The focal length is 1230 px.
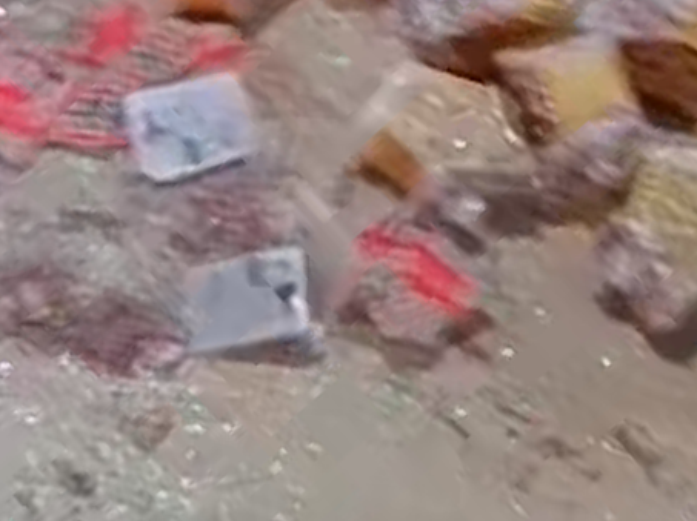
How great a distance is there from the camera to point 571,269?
0.622 m

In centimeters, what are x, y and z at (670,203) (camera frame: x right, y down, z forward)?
(15.0, -2.6, 59.4)

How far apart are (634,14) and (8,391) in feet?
1.160

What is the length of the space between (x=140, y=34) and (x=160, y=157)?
0.073 m

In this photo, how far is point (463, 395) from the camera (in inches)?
22.93

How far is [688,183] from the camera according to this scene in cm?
59.5

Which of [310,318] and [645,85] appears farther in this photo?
[645,85]

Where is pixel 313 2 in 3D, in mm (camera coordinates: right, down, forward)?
(-19, -138, 664)

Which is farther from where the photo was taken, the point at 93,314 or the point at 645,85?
the point at 645,85

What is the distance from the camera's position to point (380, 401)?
0.574 metres

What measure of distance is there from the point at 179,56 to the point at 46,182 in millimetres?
100

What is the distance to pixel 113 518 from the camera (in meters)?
0.545

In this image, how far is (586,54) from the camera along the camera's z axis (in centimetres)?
60.4

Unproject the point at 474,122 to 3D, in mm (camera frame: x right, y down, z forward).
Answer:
(61, -67, 607)

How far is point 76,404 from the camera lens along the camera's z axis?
565mm

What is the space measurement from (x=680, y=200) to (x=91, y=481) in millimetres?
305

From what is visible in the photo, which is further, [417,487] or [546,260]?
[546,260]

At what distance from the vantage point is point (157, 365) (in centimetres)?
57.6

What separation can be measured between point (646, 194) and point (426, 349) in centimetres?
12.6

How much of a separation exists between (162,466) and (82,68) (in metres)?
0.220

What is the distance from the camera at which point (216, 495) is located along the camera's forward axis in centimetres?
55.4
